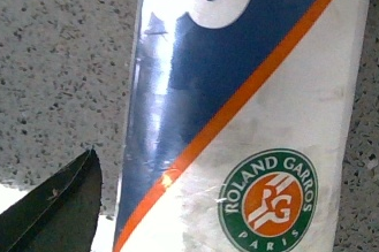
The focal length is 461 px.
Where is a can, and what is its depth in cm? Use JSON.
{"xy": [248, 105], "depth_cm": 11.3}
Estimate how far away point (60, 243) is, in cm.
8.2
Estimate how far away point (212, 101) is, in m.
0.113
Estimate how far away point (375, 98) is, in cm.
18.0
